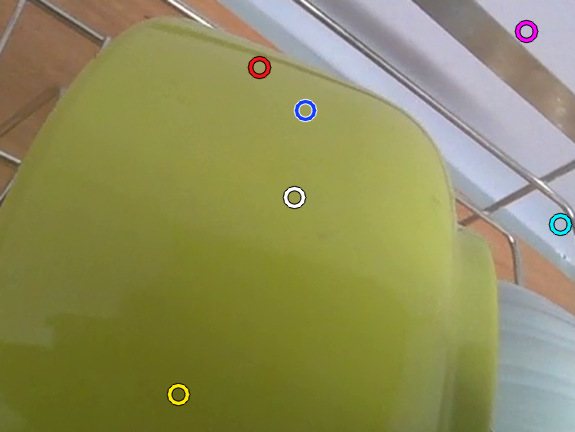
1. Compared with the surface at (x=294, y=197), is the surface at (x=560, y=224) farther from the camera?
Yes.
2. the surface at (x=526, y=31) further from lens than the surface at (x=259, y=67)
Yes.
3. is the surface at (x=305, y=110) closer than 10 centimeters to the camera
Yes.
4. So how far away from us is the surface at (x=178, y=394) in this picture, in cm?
Roughly 5.6 centimeters.
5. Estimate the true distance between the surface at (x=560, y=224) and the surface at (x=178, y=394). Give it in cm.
Roughly 43.9 centimeters.
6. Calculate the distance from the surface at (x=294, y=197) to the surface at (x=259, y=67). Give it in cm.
Roughly 2.2 centimeters.
